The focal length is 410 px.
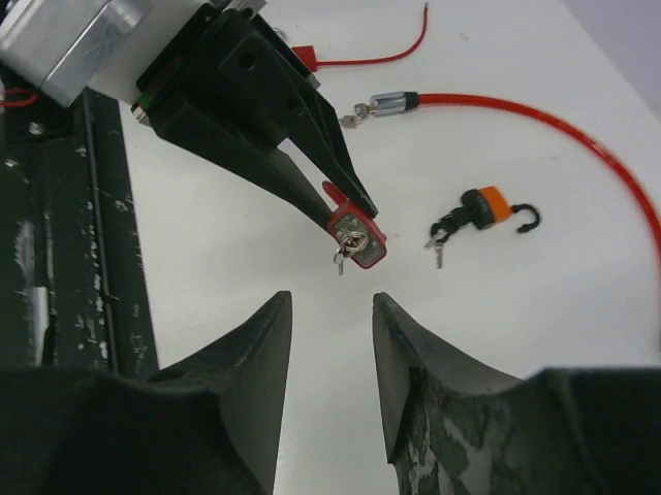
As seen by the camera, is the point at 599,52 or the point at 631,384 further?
the point at 599,52

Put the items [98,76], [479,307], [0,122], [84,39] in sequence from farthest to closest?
[0,122] > [479,307] > [98,76] > [84,39]

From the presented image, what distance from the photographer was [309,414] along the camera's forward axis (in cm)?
36.4

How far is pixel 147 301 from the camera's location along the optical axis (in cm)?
40.9

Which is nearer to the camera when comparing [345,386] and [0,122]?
[345,386]

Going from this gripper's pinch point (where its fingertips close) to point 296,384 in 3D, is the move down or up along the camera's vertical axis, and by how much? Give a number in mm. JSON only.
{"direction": "down", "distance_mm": 104}

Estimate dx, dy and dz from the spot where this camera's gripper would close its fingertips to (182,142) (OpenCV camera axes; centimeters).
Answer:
(-6.9, -6.9, 3.5)

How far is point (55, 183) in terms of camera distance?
44.1cm

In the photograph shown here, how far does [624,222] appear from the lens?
0.480 meters

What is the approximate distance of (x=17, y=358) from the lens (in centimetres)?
36.1

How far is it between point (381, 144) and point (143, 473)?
490 mm

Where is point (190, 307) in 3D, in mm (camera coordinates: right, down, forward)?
(-141, 55, 396)

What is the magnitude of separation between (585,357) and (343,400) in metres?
0.250

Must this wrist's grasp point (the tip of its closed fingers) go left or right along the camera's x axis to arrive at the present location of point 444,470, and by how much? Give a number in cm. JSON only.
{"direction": "right", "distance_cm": 1.8}

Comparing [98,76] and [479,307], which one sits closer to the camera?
[98,76]

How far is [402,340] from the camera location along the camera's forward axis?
0.096 metres

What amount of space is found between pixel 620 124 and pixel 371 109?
34.6 cm

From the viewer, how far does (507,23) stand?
62.0 cm

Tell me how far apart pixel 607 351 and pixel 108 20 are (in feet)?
1.591

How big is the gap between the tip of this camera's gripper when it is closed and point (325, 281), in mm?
270

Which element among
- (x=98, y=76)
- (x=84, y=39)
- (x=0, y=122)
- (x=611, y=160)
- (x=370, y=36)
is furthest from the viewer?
(x=370, y=36)

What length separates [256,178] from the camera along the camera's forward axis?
0.212m

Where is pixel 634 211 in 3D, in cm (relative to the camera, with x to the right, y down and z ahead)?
(36.6, -4.9, 48.7)

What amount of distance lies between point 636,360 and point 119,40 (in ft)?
1.654

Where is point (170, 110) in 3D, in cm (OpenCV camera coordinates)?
(-7.1, -6.1, 17.4)

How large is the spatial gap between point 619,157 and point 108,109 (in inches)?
25.74

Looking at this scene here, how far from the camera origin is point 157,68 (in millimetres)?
175
